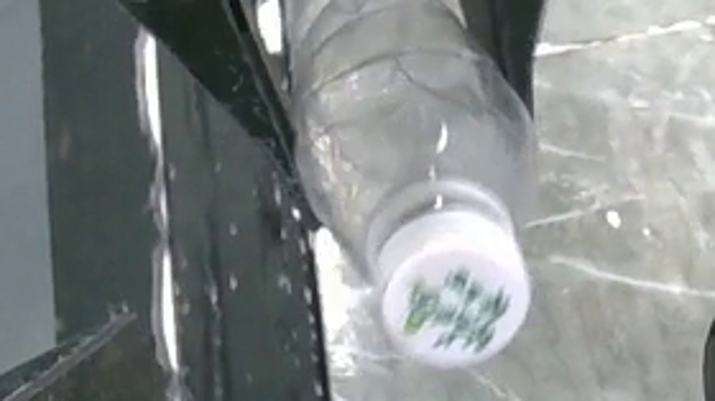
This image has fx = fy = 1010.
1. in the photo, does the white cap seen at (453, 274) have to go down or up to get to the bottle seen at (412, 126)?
up
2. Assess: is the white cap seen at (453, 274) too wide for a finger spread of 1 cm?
yes
